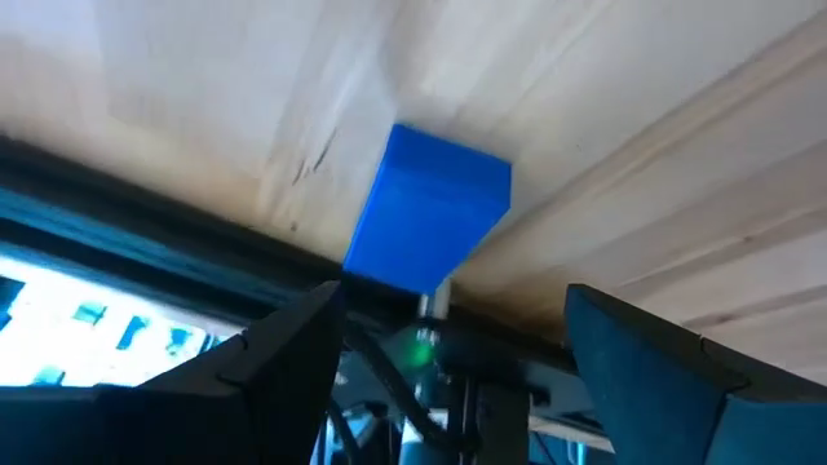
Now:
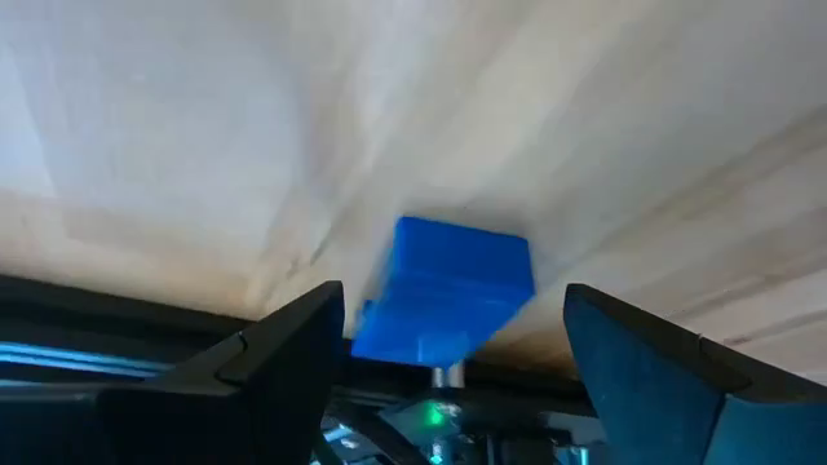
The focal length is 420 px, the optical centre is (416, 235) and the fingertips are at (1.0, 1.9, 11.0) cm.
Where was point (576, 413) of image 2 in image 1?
[557, 367]
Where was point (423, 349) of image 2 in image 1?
[409, 271]
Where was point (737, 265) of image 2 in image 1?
[717, 219]
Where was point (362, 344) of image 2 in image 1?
[352, 255]
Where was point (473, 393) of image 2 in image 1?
[456, 328]
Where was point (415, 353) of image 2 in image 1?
[402, 275]
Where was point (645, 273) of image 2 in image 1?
[626, 218]
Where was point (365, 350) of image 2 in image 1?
[356, 266]
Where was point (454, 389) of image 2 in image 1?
[438, 322]
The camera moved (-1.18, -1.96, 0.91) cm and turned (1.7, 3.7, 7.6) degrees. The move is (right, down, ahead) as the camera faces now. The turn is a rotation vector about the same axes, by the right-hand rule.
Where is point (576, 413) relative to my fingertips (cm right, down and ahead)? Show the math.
Same point in image 1: (557, 367)
Lens distortion: small
With the camera's turn undone = (557, 367) rotated by (-1.7, -3.7, -7.6) degrees = (545, 360)
Shift in y = 360 − 413 = -53 px
Pixels from centre = 360 − 235 = 125 px
Depth = (focal length × move down − pixels from centre × move ahead) ÷ shift = (420 × (-1.96) − 125 × 0.91) ÷ (-53) = (-823.2 − 113.75) ÷ (-53) = -936.95 ÷ (-53) = 17.7 cm
Right of the camera = (x − centre x) × depth ÷ focal length = (576 − 416) × 17.7 ÷ 420 = 6.7 cm
Down from the camera = (y − centre y) × depth ÷ focal length = (413 − 235) × 17.7 ÷ 420 = 7.5 cm
From the fingertips = (right, down, depth) − fingertips = (6.7, 7.5, 17.7) − (1.0, 1.9, 11.0) = (5.7, 5.6, 6.7) cm
Between the fingers? no
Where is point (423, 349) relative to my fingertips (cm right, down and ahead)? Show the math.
Same point in image 1: (409, 271)
Lens distortion: small
With the camera's turn undone = (409, 271) rotated by (-1.7, -3.7, -7.6) degrees = (388, 286)
Shift in y = 286 − 349 = -63 px
Pixels from centre = 286 − 235 = 51 px
Depth = (focal length × move down − pixels from centre × move ahead) ÷ shift = (420 × (-1.96) − 51 × 0.91) ÷ (-63) = (-823.2 − 46.41) ÷ (-63) = -869.61 ÷ (-63) = 13.8 cm
Right of the camera = (x − centre x) × depth ÷ focal length = (423 − 416) × 13.8 ÷ 420 = 0.2 cm
Down from the camera = (y − centre y) × depth ÷ focal length = (349 − 235) × 13.8 ÷ 420 = 3.7 cm
From the fingertips = (right, down, depth) − fingertips = (0.2, 3.7, 13.8) − (1.0, 1.9, 11.0) = (-0.8, 1.8, 2.8) cm
Between the fingers? no
